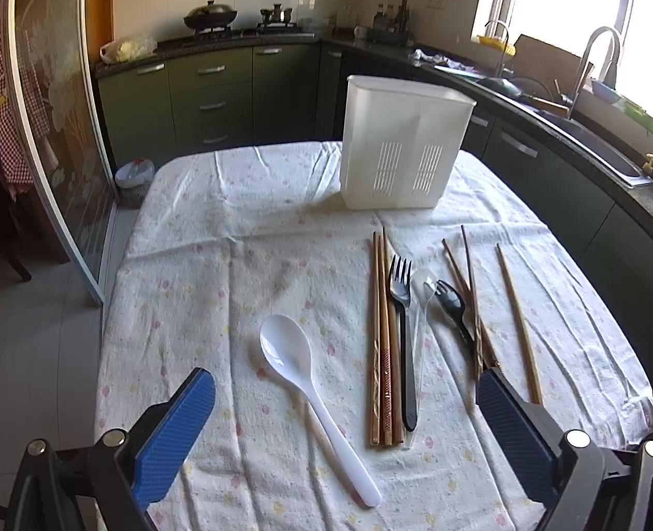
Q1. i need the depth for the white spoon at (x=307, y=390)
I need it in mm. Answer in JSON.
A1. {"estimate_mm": 222}

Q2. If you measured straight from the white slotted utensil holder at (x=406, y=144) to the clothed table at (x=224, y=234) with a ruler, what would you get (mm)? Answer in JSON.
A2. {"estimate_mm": 228}

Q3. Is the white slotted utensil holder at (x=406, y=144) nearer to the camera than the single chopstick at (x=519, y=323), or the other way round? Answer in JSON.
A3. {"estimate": "single chopstick"}

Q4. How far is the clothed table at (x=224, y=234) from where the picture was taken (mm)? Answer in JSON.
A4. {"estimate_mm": 346}

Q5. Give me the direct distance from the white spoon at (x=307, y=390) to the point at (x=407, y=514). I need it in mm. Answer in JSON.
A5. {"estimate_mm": 119}

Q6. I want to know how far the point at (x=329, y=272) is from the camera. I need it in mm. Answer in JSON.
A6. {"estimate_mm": 316}

